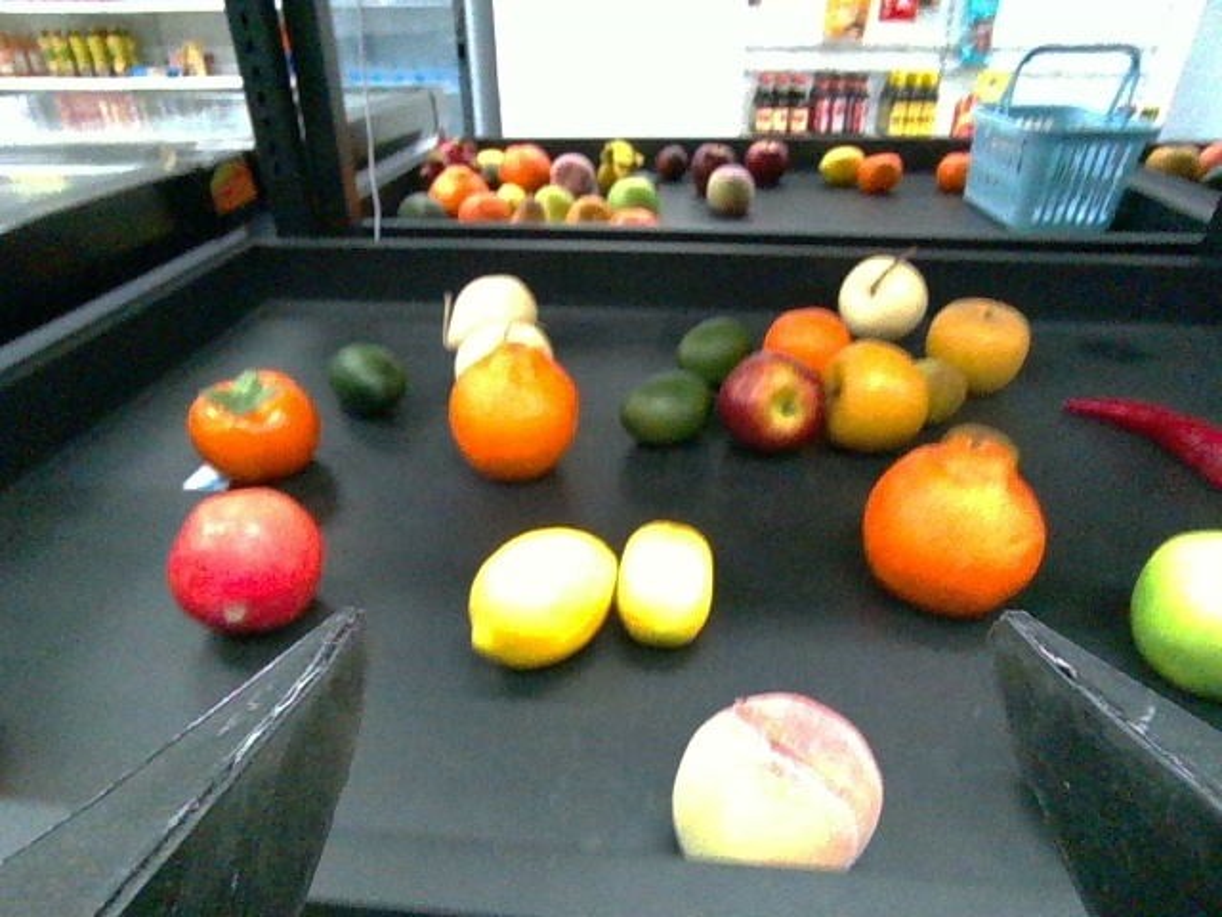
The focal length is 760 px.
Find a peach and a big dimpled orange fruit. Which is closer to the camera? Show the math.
Peach: pixel (779, 784), depth: about 28.1 cm
Big dimpled orange fruit: pixel (953, 528), depth: about 42.4 cm
Depths: 28.1 < 42.4
Closer to the camera: peach
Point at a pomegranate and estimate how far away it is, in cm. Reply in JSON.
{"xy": [245, 558], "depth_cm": 41.4}
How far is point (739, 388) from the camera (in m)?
0.620
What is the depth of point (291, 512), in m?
0.452
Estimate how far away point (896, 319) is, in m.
0.796
